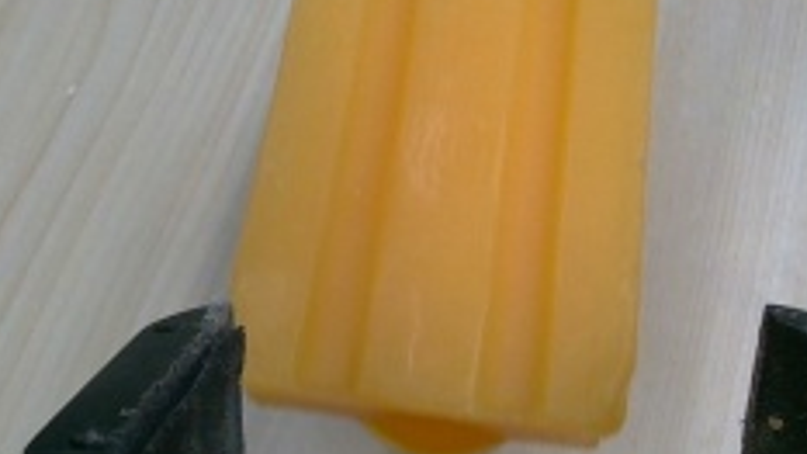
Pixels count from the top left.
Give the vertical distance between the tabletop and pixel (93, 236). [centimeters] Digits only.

0.0

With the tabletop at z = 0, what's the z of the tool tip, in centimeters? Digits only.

9.6

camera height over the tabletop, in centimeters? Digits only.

20.8

